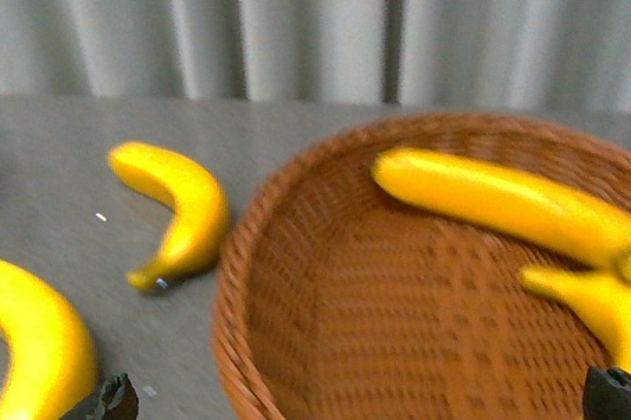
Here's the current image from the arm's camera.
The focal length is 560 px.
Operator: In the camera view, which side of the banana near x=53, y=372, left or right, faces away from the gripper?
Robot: left
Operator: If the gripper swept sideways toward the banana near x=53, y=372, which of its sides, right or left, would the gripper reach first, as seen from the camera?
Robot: right
